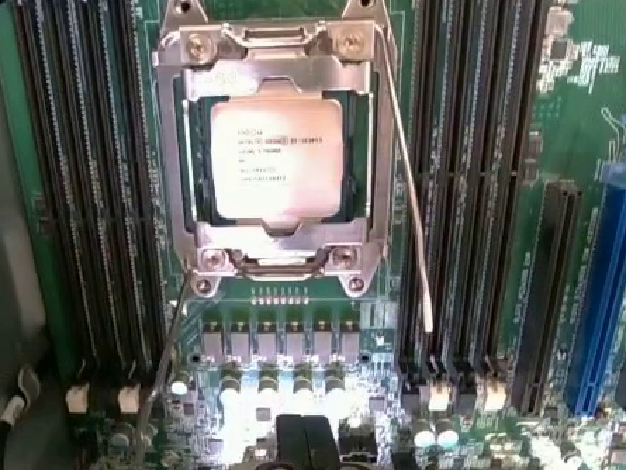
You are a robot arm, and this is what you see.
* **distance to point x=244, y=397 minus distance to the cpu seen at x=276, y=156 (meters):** 0.039
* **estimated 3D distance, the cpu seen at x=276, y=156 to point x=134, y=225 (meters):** 0.057
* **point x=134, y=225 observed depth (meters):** 0.194
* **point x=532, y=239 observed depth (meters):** 0.205
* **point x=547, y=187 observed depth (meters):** 0.198
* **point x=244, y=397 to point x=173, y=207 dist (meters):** 0.084
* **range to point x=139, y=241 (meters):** 0.195
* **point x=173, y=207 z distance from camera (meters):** 0.193
